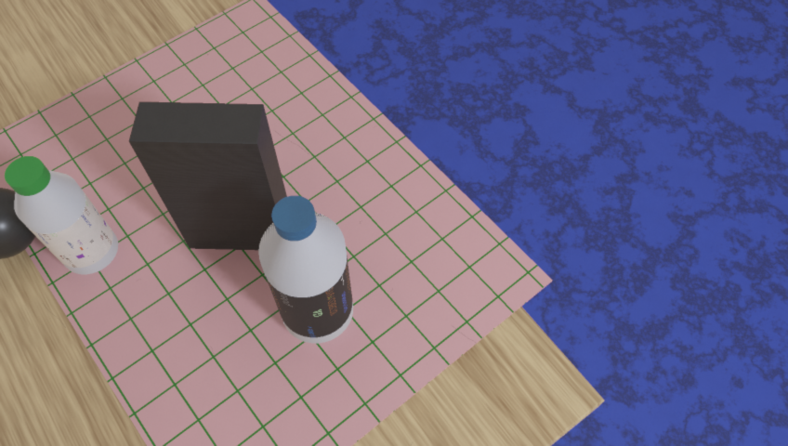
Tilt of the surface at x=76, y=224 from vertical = 0 deg
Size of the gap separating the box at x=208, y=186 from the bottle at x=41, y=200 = 7 cm
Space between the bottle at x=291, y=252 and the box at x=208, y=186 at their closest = 3 cm
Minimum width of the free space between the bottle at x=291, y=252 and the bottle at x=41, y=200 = 17 cm
